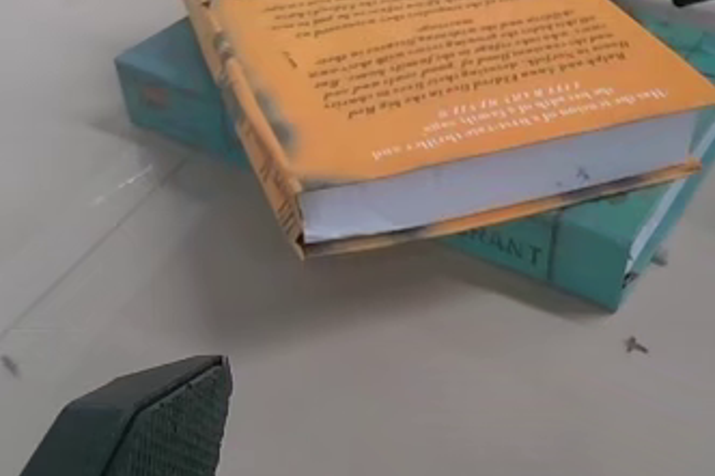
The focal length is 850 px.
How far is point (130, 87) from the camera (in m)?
0.360
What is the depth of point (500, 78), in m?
0.297
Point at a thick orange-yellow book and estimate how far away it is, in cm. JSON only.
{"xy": [423, 80], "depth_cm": 29.6}
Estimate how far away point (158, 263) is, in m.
0.310
